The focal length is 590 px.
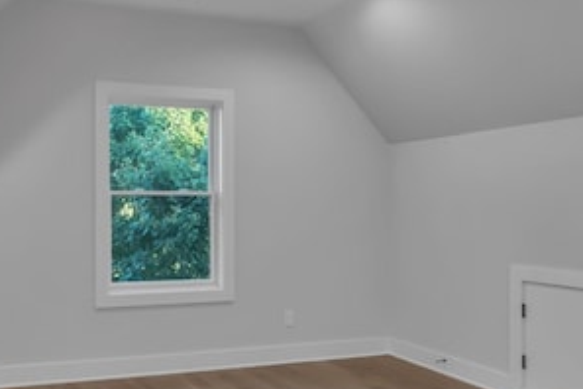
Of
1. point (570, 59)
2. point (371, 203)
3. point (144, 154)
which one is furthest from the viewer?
point (371, 203)

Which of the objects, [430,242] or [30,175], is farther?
[430,242]

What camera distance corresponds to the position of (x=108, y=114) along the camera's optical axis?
13.5ft

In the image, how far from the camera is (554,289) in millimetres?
3978

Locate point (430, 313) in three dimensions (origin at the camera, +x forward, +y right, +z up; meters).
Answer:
(4.80, 1.01, -0.91)

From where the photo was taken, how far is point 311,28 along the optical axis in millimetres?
4790

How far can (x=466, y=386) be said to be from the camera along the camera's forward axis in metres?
4.35

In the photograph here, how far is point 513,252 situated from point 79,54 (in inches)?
126

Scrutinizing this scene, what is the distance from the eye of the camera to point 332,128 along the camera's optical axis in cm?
501

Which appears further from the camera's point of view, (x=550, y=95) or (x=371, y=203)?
(x=371, y=203)

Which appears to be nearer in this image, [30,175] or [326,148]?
[30,175]

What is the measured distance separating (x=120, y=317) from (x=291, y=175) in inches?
68.7

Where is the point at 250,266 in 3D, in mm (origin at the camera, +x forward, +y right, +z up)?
(4602, -338, -557)

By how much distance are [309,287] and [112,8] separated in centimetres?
262

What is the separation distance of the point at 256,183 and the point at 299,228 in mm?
517

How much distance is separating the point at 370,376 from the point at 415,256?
1.05 metres

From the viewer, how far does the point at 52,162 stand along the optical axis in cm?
386

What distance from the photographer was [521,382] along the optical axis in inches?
161

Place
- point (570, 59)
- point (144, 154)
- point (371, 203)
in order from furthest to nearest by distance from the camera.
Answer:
1. point (371, 203)
2. point (144, 154)
3. point (570, 59)

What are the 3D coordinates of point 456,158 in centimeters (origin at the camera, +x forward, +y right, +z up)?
(464, 114, 26)

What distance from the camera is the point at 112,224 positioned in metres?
4.18

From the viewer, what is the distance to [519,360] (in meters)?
4.12

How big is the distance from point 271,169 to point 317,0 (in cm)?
128
